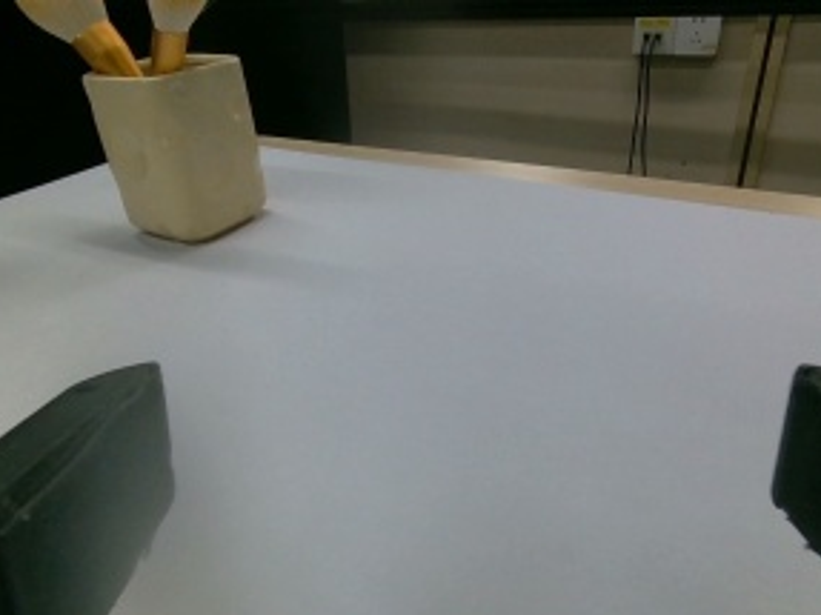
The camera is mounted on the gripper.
Query: Camera directions only: what left/right, up/down and forward/back move takes the makeup brush at [84, 32] to the cup at [173, 121]?
Result: 0.056 metres to the right; 0.056 metres down; 0.002 metres back.
Query: is the cup more than 0.05 metres across
Result: Yes.
